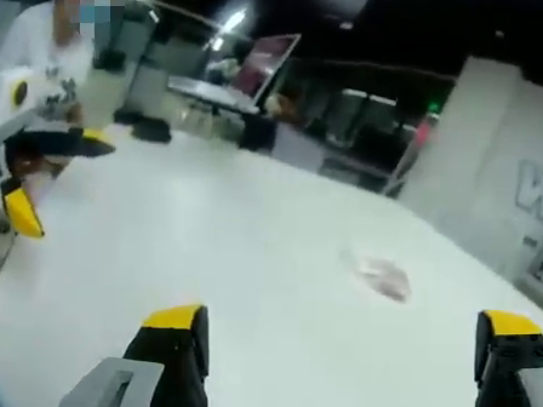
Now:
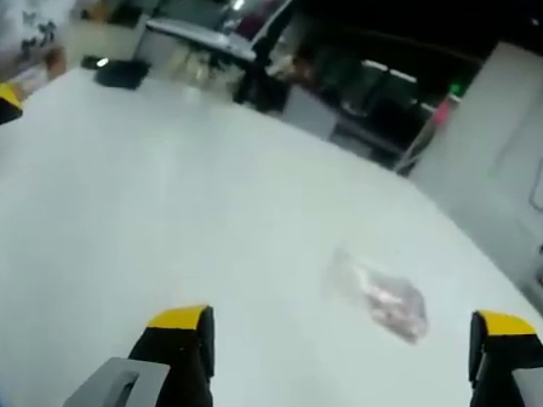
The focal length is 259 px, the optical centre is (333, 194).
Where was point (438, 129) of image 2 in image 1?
[421, 147]
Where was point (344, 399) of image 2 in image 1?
[358, 326]
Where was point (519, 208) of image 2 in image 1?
[506, 211]
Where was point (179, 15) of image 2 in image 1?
[168, 63]
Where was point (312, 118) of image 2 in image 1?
[301, 155]
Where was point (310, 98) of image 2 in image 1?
[298, 136]
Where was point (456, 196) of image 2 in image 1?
[445, 209]
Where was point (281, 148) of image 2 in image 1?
[287, 183]
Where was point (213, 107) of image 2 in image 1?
[228, 154]
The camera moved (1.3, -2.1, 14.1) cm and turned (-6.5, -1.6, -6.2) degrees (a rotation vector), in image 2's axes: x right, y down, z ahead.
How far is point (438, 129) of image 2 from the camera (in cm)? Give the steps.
Same point in image 1: (421, 147)
Lens distortion: too large to triangulate
Depth ~ 253.3 cm
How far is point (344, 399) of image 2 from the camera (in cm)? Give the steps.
Same point in image 1: (358, 326)
Lens distortion: too large to triangulate
Depth ~ 13.8 cm
